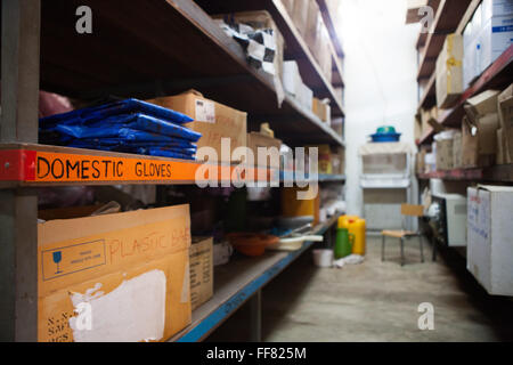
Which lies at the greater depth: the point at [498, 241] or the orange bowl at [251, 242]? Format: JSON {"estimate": "orange bowl at [251, 242]"}
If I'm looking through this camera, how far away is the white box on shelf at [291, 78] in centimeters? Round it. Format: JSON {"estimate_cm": 305}
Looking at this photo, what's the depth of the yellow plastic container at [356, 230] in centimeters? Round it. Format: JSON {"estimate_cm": 484}
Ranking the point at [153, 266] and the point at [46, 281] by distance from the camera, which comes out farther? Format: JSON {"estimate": "point at [153, 266]"}
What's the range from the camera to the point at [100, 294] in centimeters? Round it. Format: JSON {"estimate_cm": 150}
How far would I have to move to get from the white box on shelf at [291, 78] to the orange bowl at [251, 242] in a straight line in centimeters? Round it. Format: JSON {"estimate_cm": 110}
